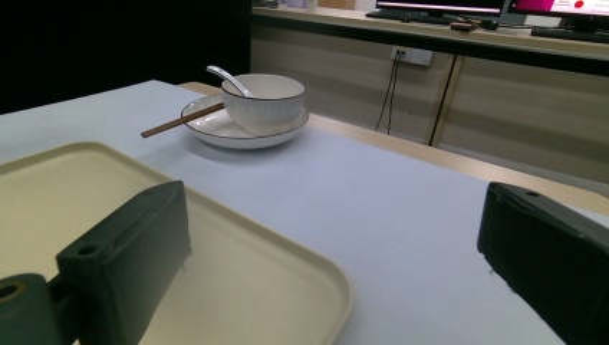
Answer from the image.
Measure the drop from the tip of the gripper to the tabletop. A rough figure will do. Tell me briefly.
The tool tip's height over the tabletop is 136 mm.

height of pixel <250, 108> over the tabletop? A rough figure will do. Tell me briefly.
Relative to the tabletop, the height of pixel <250, 108> is 58 mm.

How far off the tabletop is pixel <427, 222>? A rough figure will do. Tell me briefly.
Relative to the tabletop, the height of pixel <427, 222> is 0 mm.

